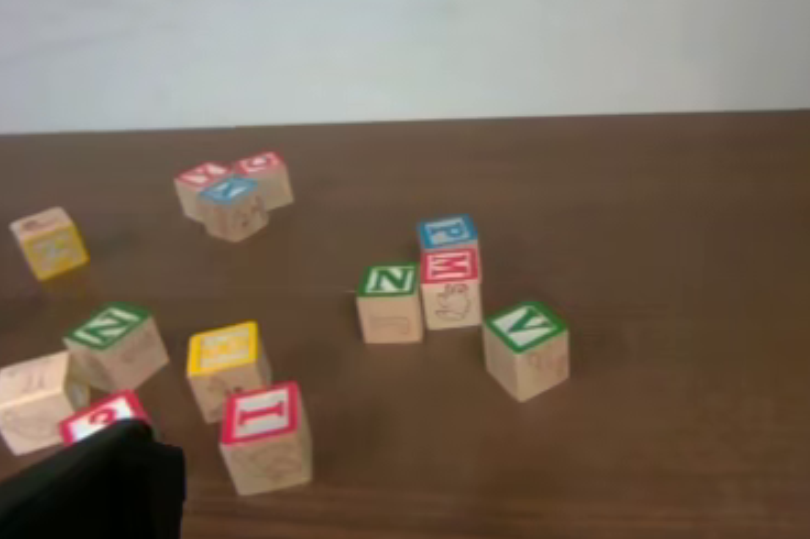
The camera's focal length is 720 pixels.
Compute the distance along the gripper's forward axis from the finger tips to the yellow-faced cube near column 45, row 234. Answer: 31.8 centimetres
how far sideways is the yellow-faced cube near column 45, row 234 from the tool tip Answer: left 29.1 centimetres
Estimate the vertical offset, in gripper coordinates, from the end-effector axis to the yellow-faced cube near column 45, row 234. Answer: down 12.9 centimetres
